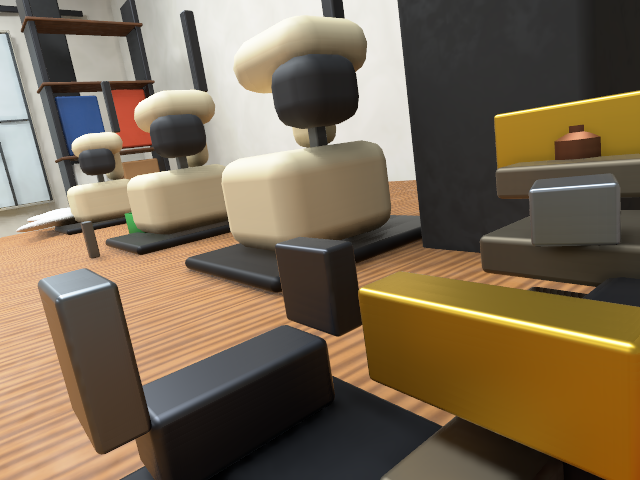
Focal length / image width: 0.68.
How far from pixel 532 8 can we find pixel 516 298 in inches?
24.88

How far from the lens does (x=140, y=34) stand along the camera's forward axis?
4037 millimetres

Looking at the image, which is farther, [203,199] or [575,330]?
[203,199]

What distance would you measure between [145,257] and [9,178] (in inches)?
204.07

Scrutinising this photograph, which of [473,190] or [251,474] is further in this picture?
[473,190]

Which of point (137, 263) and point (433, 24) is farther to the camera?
point (137, 263)

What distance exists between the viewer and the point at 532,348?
0.589 feet

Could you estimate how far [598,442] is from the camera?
0.168 m

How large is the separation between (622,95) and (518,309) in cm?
27.5

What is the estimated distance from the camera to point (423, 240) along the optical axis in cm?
93.0

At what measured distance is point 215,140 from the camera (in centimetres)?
462.4

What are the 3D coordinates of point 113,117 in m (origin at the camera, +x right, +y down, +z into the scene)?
(-1.161, -0.688, 2.482)

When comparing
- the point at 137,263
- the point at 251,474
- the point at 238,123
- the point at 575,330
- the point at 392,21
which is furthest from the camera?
the point at 238,123

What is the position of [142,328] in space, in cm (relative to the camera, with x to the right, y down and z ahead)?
(-28.0, 13.9, 69.6)

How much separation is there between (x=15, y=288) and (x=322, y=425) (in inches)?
44.79

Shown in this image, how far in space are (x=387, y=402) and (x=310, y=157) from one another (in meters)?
0.606

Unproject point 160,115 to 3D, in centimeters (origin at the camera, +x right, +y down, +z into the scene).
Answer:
(-51.7, -40.4, 143.3)

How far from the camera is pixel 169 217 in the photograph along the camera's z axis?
4.747ft

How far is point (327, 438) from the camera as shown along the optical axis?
1.021 feet

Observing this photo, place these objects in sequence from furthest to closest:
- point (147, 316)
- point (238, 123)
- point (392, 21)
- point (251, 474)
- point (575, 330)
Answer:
point (238, 123) > point (392, 21) > point (147, 316) > point (251, 474) > point (575, 330)

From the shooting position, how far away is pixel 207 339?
611 millimetres

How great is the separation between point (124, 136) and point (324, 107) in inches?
147.90

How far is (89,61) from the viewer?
5.874m
